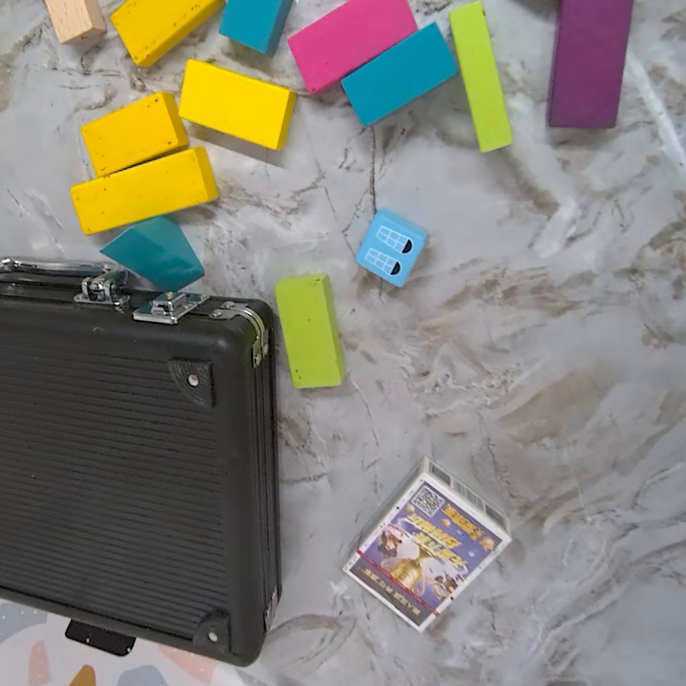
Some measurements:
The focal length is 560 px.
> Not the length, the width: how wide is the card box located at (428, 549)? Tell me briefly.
It's about 6.1 centimetres across.
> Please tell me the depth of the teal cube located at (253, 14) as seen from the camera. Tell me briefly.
Depth: 28.5 centimetres.
